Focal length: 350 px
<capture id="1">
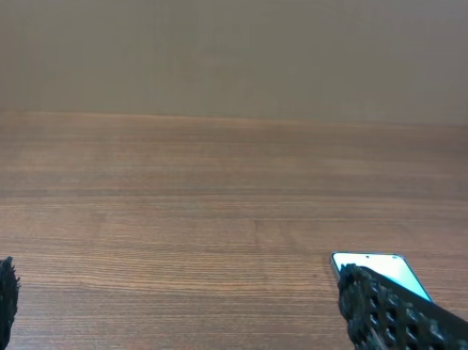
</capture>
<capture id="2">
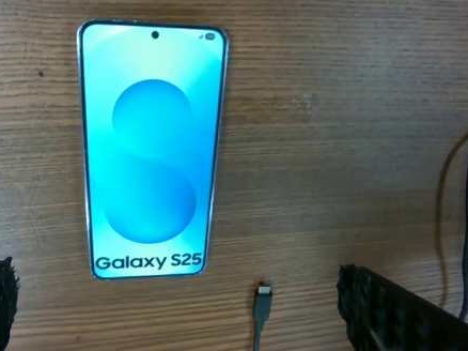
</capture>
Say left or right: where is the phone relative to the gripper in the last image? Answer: left
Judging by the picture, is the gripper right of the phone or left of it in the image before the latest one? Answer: left
